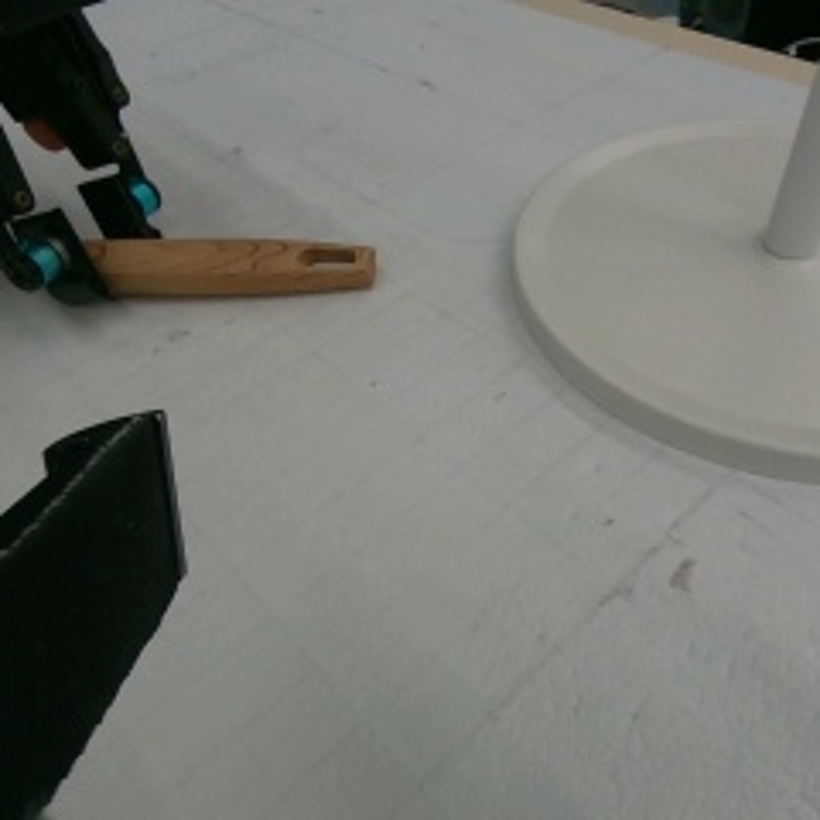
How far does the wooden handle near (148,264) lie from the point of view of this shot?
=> 29.0 cm
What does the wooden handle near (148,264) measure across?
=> 2.2 cm
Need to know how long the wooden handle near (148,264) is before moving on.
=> 10.8 cm
